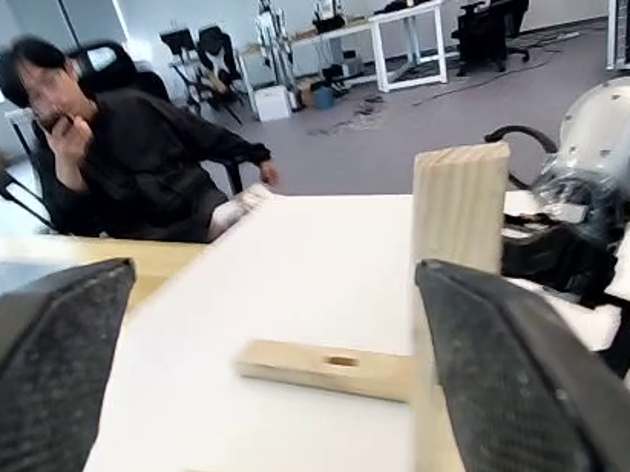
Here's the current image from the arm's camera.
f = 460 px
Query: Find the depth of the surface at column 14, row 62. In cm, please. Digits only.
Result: 101.8
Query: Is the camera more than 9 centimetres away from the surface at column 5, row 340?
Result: No
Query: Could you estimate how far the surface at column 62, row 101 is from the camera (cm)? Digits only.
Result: 106.9
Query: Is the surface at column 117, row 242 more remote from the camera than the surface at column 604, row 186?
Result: Yes
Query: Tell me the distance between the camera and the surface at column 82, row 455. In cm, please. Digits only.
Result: 7.3
